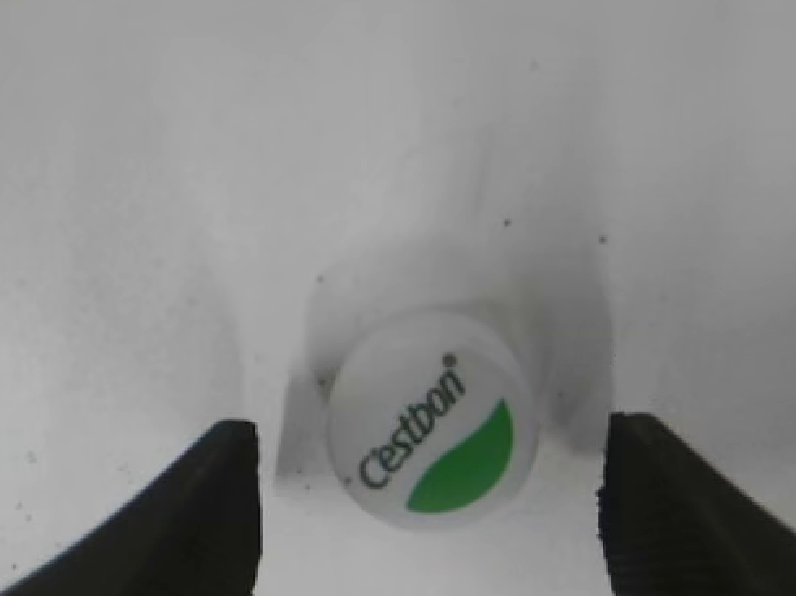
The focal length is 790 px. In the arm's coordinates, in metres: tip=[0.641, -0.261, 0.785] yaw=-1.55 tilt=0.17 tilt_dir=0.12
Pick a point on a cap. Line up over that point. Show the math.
Cap: at (431, 432)
Spot straight below the gripper: (436, 478)
Offset right in the image ≈ -0.001 m
Offset up in the image ≈ 0.013 m
Image right, in the arm's axes = (cos(yaw), sin(yaw)) = (cos(-1.55), sin(-1.55)) = (0.021, -1.000)
Image up, in the arm's axes = (-sin(yaw), cos(yaw)) = (1.000, 0.021)
Move = offset right * image right + offset up * image up = -0.001 * (0.021, -1.000) + 0.013 * (1.000, 0.021) = (0.013, 0.001) m
Target = tip + move = (0.641, -0.261) + (0.013, 0.001) = (0.654, -0.260) m
Length of the move = sqrt(0.013^2 + 0.001^2) = 0.013 m
Already lined up (within 0.02 m)? 0.013 < 0.02, so yes
